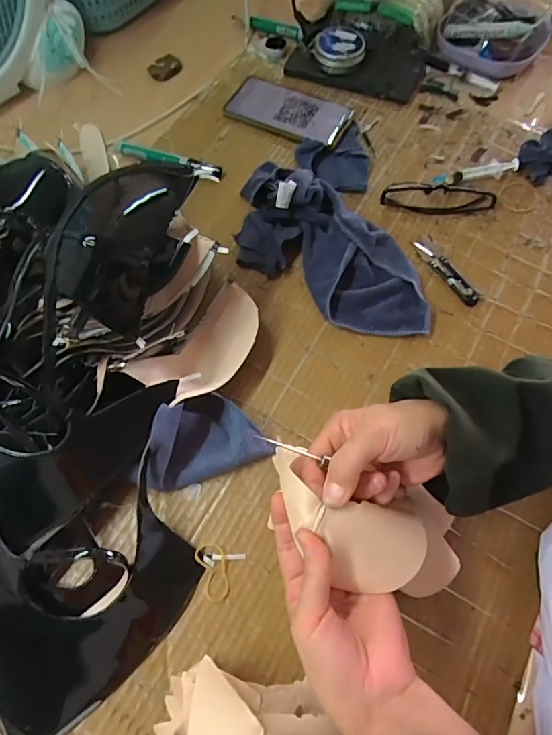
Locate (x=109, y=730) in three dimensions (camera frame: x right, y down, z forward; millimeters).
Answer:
(-129, 282, 352)

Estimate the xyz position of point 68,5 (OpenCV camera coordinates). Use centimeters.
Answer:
(-28.5, -49.8, 62.3)

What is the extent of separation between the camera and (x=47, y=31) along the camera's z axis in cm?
59.4

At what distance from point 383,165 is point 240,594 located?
52.4 centimetres

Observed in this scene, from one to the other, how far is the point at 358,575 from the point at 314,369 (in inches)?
8.50

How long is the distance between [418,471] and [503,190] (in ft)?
1.36

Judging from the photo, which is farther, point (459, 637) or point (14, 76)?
point (14, 76)

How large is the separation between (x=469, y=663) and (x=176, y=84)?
0.84 meters

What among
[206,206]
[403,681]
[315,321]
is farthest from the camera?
[206,206]

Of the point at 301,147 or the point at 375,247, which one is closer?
the point at 375,247

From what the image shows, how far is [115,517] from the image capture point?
0.41 meters

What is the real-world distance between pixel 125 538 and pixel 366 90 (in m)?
0.62

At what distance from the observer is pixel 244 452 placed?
1.366ft

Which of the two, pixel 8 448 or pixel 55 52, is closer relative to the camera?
pixel 8 448

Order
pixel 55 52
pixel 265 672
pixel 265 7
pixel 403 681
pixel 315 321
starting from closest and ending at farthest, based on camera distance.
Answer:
pixel 403 681 → pixel 265 672 → pixel 315 321 → pixel 55 52 → pixel 265 7

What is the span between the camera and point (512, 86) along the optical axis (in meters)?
0.64

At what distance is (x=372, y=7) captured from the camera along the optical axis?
62.1 centimetres

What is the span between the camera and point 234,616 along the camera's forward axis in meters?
0.38

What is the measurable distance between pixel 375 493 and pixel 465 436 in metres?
0.07

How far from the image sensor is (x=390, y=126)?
60.7 cm

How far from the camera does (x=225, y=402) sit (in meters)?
0.44

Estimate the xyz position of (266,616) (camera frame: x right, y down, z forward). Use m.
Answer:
(-0.008, 0.208, 0.377)

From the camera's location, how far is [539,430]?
308 millimetres
